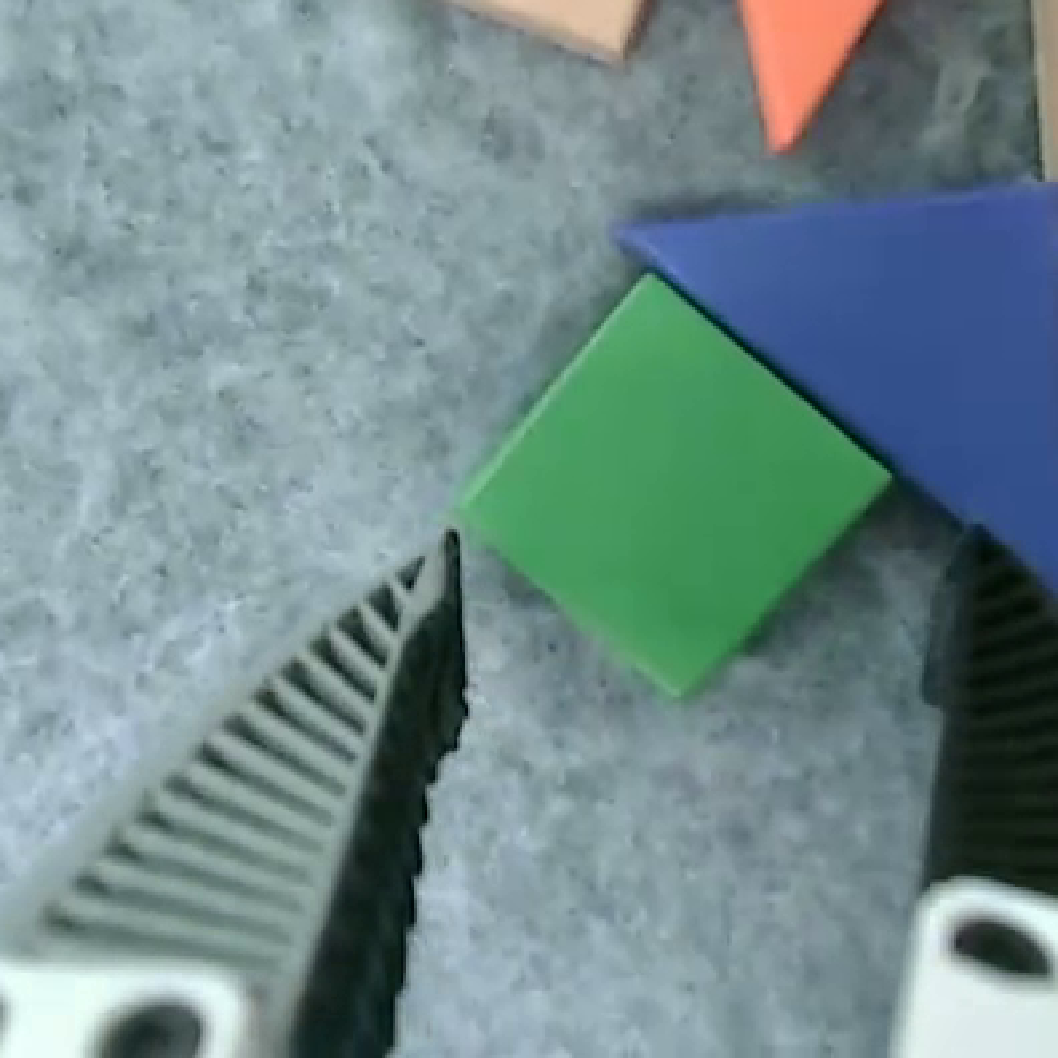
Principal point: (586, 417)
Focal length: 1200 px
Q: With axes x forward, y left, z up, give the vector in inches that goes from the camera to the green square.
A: 5.3, -0.4, -0.3
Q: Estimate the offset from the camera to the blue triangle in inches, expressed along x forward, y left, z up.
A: 5.2, -1.5, 0.4
